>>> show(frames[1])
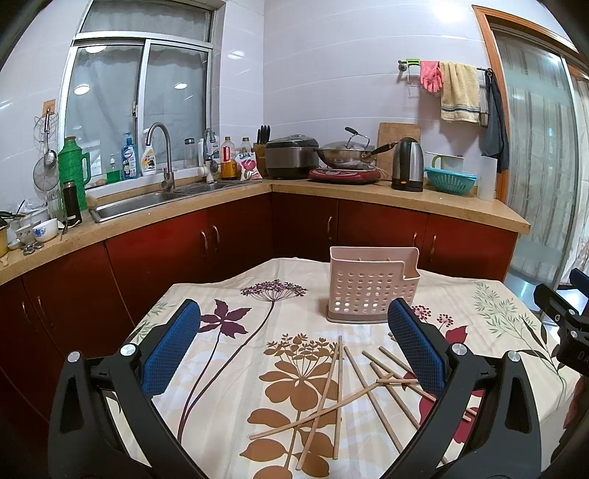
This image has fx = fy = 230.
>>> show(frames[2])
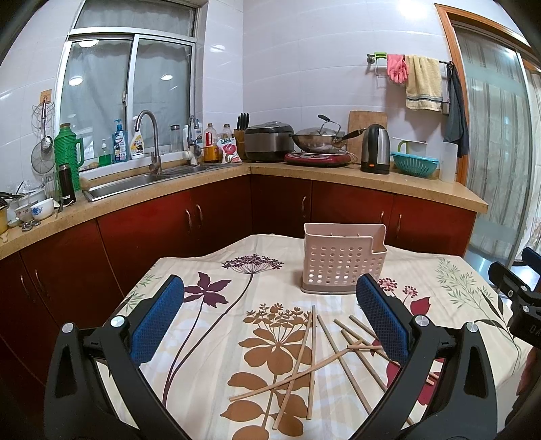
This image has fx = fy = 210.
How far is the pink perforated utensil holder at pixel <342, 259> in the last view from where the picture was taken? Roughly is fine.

40 centimetres

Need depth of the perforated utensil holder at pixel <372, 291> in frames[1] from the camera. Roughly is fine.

40 centimetres

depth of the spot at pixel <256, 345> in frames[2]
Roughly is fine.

31 centimetres

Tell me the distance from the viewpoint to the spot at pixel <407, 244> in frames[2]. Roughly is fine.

71 centimetres

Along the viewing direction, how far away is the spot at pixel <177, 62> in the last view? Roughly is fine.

120 centimetres

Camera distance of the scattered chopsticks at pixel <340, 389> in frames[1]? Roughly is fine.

29 centimetres

